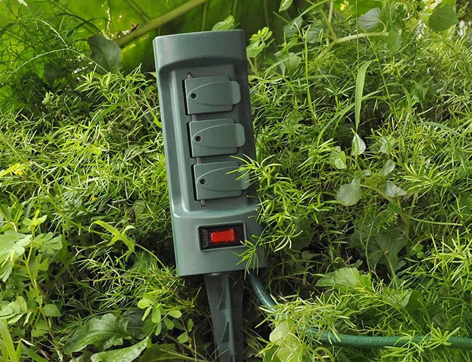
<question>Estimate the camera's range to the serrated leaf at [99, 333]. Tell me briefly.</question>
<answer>Depth: 66.1cm.</answer>
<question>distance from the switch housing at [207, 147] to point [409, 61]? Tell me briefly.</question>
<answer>Best guess: 20.2cm.</answer>
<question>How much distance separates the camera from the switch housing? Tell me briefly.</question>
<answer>The switch housing sits about 66.2cm away.</answer>
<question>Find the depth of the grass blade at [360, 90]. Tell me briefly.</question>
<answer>Maybe 67.9cm.</answer>
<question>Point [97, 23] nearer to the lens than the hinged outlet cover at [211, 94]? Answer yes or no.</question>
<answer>No.</answer>
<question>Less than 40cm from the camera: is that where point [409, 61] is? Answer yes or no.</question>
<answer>No.</answer>
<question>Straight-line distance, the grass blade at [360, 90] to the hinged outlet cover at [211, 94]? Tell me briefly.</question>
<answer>That's roughly 11.2cm.</answer>
